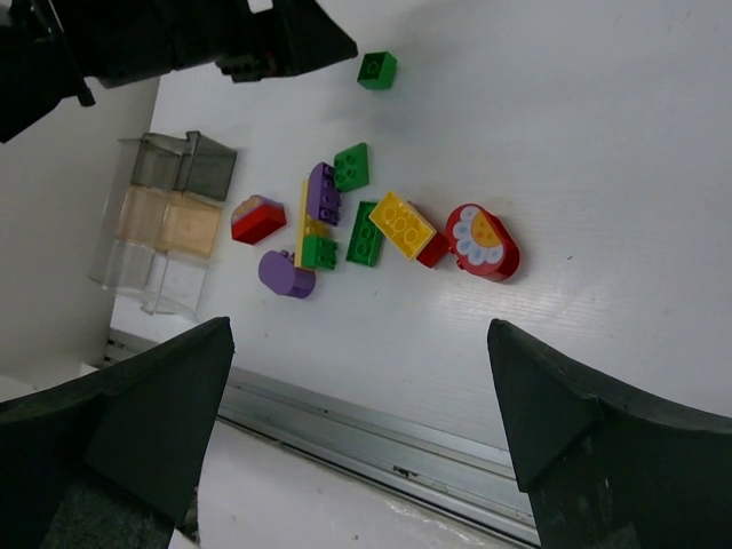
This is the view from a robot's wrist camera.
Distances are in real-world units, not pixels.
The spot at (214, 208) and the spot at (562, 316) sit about 18.3 in from each other.
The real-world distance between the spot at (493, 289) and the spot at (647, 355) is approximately 4.6 in.
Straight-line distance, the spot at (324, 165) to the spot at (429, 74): 5.4 in.
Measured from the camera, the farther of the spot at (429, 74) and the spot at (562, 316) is the spot at (429, 74).
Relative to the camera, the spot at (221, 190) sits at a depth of 23.9 in.
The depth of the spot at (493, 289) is 14.4 in.
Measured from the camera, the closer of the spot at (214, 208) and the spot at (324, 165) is the spot at (324, 165).
